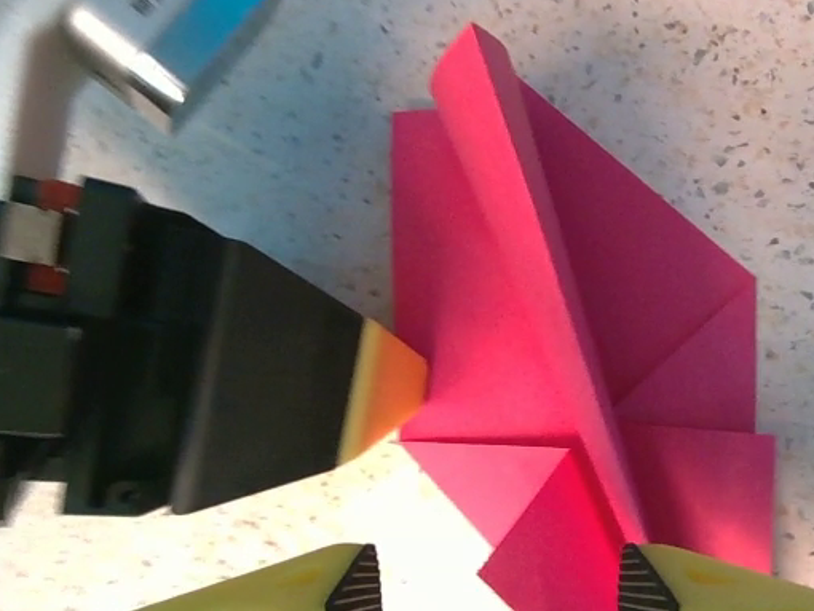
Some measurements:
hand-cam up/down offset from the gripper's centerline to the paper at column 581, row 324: Up: 9mm.
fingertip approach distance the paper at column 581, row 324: 70mm.
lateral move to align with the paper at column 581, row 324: Right: 20mm.
